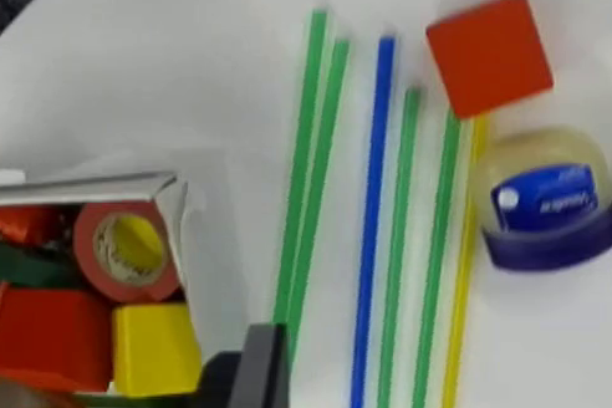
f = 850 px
<question>Relative to the small translucent yellowish jar at (547, 200), where is the plain red cube at (488, 55) along the camera's left/right, up/down and forward/back axes?</question>
<answer>Left: 3.4 centimeters, then up: 6.9 centimeters, then back: 2.4 centimeters</answer>
<question>If the fingers spread to 3.2 centimeters, is the plain red cube at (488, 55) too wide for them?</question>
<answer>Yes</answer>
